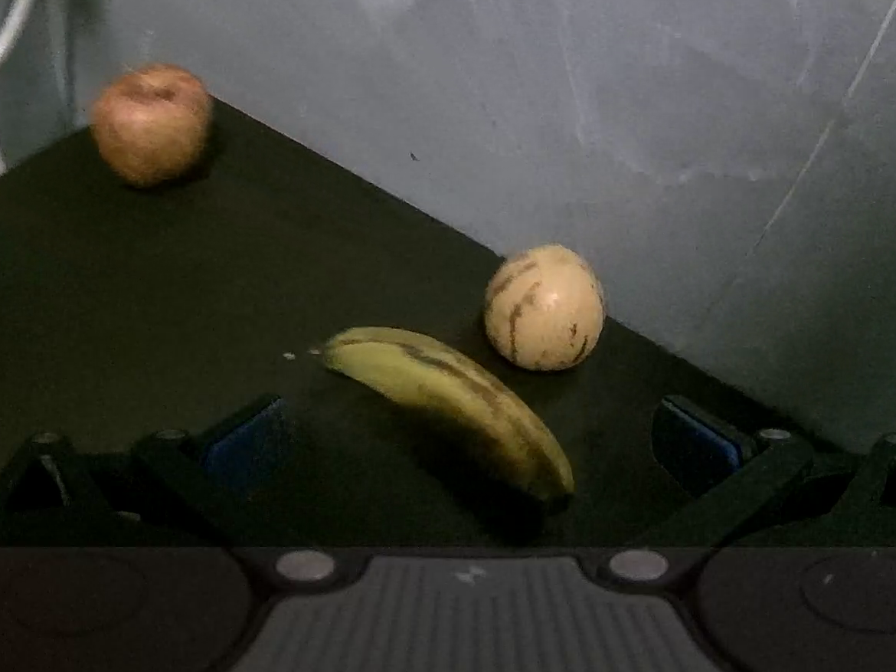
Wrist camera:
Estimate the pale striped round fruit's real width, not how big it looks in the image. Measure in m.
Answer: 0.050
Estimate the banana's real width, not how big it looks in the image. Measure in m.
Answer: 0.026
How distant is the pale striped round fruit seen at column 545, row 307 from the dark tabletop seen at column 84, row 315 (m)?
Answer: 0.199
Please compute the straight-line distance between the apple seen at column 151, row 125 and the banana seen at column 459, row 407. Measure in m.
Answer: 0.196
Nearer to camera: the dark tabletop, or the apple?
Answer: dark tabletop
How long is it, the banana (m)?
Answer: 0.099
